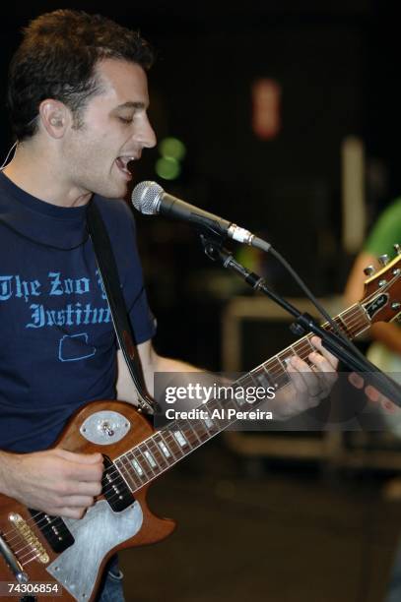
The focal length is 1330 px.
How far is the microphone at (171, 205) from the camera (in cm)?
195.3
